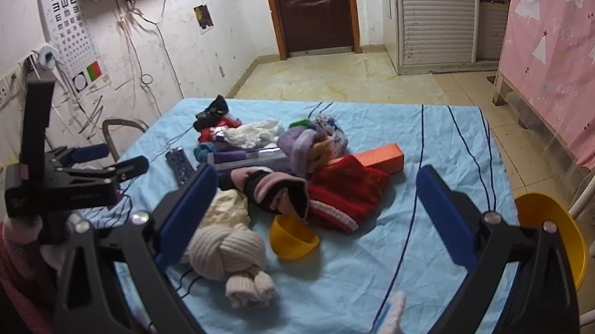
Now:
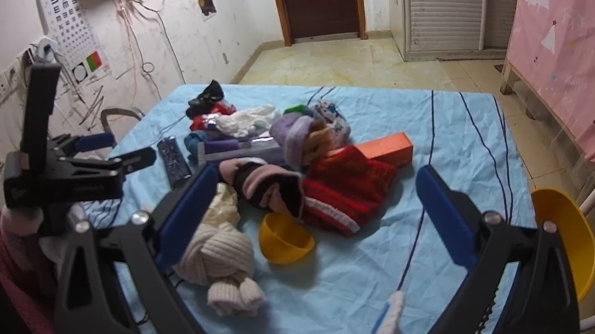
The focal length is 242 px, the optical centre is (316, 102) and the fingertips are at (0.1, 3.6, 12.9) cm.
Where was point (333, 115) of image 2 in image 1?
[332, 128]
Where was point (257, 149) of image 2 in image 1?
[264, 159]
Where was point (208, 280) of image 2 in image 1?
[225, 275]
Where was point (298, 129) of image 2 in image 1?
[303, 141]
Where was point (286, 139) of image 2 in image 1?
[293, 149]
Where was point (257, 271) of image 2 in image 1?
[268, 267]
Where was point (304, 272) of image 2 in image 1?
[310, 266]
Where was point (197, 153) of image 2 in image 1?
[206, 163]
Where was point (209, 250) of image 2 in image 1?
[227, 247]
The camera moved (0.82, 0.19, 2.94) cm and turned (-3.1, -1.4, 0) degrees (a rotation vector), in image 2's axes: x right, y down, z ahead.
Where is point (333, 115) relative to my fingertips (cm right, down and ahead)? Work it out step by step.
Same point in image 1: (332, 128)
Lens distortion: small
Corrected for the turn = (332, 128) rotated by (3.1, 1.4, 0) degrees = (338, 115)
Shift in x = 338 − 333 = 5 px, too small to triangulate
Estimated depth ≈ 26.1 cm
Right of the camera = (x − centre x) × depth ÷ focal length = (333 − 316) × 26.1 ÷ 242 = 1.8 cm
Down from the camera = (y − centre y) × depth ÷ focal length = (115 − 102) × 26.1 ÷ 242 = 1.4 cm
From the fingertips = (right, down, depth) − fingertips = (1.8, 1.4, 26.1) − (0.1, 3.6, 12.9) = (1.7, -2.2, 13.2) cm
If I closed now, would that point be between the fingertips? no
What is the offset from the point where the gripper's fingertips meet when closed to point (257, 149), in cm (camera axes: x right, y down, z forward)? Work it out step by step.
Same point in image 1: (264, 159)
Lens distortion: small
Corrected for the turn = (264, 159) rotated by (3.1, 1.4, 0) degrees = (271, 145)
Shift in x = 271 − 257 = 14 px
Pixels from centre = 271 − 316 = -45 px
Depth = (focal length × move right − pixels from centre × move ahead) ÷ shift = (242 × 0.82 − (-45) × 2.94) ÷ 14 = (198.44 − (-132.3)) ÷ 14 = 330.74 ÷ 14 = 23.6 cm
Right of the camera ≈ -6.0 cm
Down from the camera ≈ 4.8 cm
From the fingertips = (right, down, depth) − fingertips = (-6.0, 4.8, 23.6) − (0.1, 3.6, 12.9) = (-6.1, 1.2, 10.7) cm
If I closed now, would that point be between the fingertips? no
